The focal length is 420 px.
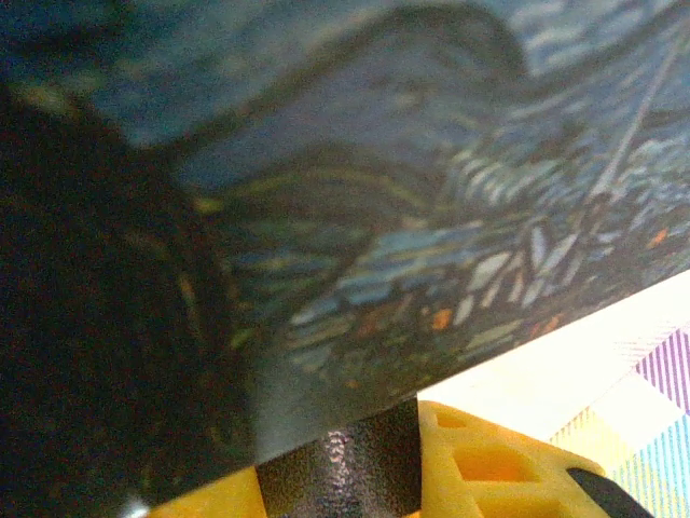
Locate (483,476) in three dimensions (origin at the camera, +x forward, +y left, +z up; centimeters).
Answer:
(6.1, -2.1, -3.2)

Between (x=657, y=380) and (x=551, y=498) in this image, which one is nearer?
(x=551, y=498)

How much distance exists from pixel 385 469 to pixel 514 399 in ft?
1.208

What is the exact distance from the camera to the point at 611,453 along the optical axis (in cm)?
62.2

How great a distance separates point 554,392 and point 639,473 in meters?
0.299

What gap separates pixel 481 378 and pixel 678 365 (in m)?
0.500

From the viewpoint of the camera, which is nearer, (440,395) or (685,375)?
(440,395)

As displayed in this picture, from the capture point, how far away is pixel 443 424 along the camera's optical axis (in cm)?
7.3

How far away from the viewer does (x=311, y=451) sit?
0.057m

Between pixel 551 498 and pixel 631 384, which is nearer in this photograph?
pixel 551 498

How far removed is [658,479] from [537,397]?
33.2cm

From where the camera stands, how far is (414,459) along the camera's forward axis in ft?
0.209

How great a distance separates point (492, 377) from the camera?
30.7cm

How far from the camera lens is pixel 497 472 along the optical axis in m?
0.062

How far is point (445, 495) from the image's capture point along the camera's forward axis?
0.056m

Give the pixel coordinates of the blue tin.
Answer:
[431,216]

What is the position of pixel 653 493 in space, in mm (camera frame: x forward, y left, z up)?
(582, -437, -323)

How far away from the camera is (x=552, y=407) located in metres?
0.494
